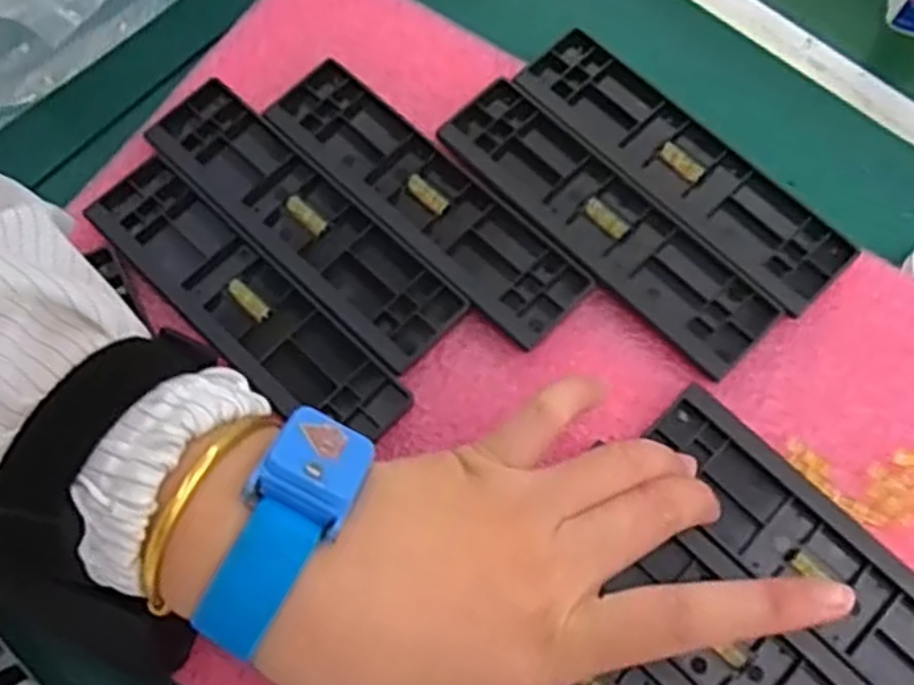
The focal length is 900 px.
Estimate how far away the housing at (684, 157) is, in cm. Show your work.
Endpoints: (541, 57), (827, 286)
Physical size ~ 15.7 cm
Size in pixels = sqrt((827 - 541)**2 + (286 - 57)**2) = 366 px
Depth = focal length * physical size / size in pixels = 900 * 15.7 / 366 = 38.6 cm
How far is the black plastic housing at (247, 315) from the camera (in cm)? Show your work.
Endpoints: (113, 186), (380, 436)
Physical size ~ 14.9 cm
Size in pixels = sqrt((380 - 113)**2 + (436 - 186)**2) = 366 px
Depth = focal length * physical size / size in pixels = 900 * 14.9 / 366 = 36.6 cm
